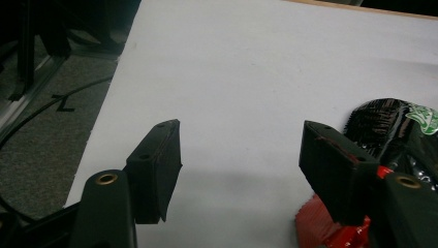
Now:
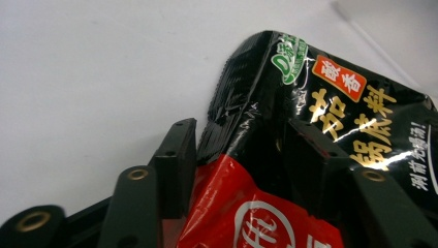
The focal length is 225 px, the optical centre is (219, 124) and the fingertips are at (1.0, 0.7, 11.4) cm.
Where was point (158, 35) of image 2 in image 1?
[297, 82]
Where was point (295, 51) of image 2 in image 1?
[431, 112]
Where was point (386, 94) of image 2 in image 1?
out of view
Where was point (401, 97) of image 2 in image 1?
out of view
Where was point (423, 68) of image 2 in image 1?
out of view
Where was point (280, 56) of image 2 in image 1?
[414, 114]
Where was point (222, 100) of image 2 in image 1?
[358, 138]
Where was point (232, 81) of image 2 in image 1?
[364, 126]
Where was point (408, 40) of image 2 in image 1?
out of view
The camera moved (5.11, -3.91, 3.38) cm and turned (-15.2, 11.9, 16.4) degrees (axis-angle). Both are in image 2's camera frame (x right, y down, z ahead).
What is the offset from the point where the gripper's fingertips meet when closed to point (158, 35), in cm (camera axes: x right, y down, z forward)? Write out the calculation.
In image 1: (297, 82)
Lens distortion: small
Without the rotation = (297, 82) rotated by (15.2, -11.9, -16.4) degrees = (229, 4)
Shift in x = 229 - 158 = 71 px
Pixels from centre = 229 - 219 = 10 px
Depth = (focal length * move right - pixels from centre * move ahead) / shift = (225 * 5.11 - 10 * 3.38) / 71 = (1149.75 - 33.8) / 71 = 1115.95 / 71 = 15.7 cm
Right of the camera = (x - centre x) * depth / focal length = (158 - 219) * 15.7 / 225 = -4.3 cm
Down from the camera = (y - centre y) * depth / focal length = (35 - 124) * 15.7 / 225 = -6.2 cm
From the fingertips = (right, down, depth) - fingertips = (-4.3, -6.2, 15.7) - (1.0, 0.7, 11.4) = (-5.3, -6.9, 4.3) cm
If I closed now, would that point be between the fingertips? no
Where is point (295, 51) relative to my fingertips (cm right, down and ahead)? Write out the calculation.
In image 1: (431, 112)
Lens distortion: small
Without the rotation = (431, 112) rotated by (15.2, -11.9, -16.4) degrees = (350, 7)
Shift in x = 350 - 295 = 55 px
Pixels from centre = 350 - 219 = 131 px
Depth = (focal length * move right - pixels from centre * move ahead) / shift = (225 * 5.11 - 131 * 3.38) / 55 = (1149.75 - 442.78) / 55 = 706.97 / 55 = 12.9 cm
Right of the camera = (x - centre x) * depth / focal length = (295 - 219) * 12.9 / 225 = 4.4 cm
Down from the camera = (y - centre y) * depth / focal length = (51 - 124) * 12.9 / 225 = -4.2 cm
From the fingertips = (right, down, depth) - fingertips = (4.4, -4.2, 12.9) - (1.0, 0.7, 11.4) = (3.4, -4.9, 1.5) cm
If I closed now, would that point be between the fingertips? no
